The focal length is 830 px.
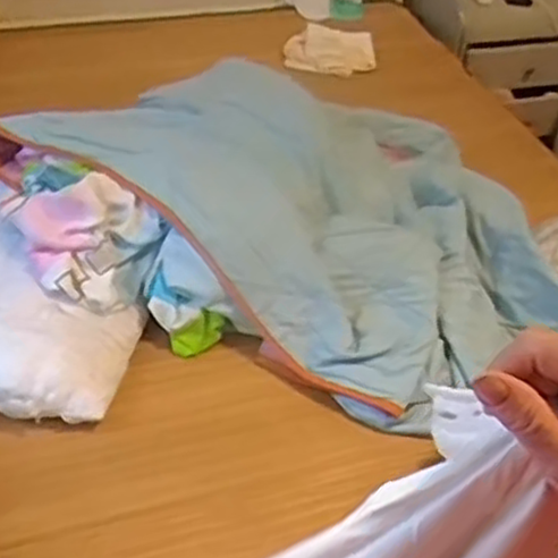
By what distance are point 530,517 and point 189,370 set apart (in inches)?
37.96

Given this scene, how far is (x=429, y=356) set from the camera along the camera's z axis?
1255 mm

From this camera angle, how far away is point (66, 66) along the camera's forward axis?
1.88 meters

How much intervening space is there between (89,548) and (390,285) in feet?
2.03

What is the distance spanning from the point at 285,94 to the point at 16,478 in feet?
2.91

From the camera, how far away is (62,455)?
45.71 inches

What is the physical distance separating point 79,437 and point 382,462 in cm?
44.0

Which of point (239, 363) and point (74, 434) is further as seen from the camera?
point (239, 363)

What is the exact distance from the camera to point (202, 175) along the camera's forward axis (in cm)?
138.1

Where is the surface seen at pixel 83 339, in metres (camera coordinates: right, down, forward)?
(-0.288, 0.089, 1.217)

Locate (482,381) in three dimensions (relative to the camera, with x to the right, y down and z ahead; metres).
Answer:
(0.088, 0.044, 0.356)

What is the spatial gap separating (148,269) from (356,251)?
340 millimetres

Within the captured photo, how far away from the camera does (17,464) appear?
3.750 ft

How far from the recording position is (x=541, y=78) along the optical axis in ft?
8.48

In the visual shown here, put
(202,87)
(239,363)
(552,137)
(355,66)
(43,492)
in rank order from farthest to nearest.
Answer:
1. (552,137)
2. (355,66)
3. (202,87)
4. (239,363)
5. (43,492)

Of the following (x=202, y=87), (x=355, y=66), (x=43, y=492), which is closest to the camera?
(x=43, y=492)

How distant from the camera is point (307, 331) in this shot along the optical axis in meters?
1.29

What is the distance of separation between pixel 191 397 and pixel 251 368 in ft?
0.35

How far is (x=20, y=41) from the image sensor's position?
1894 millimetres

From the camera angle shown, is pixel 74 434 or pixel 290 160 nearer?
pixel 74 434

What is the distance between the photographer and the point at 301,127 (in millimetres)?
1545

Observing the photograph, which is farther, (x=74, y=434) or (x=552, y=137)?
(x=552, y=137)

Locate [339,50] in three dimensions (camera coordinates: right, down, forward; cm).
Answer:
(16.0, -60.3, 222.1)
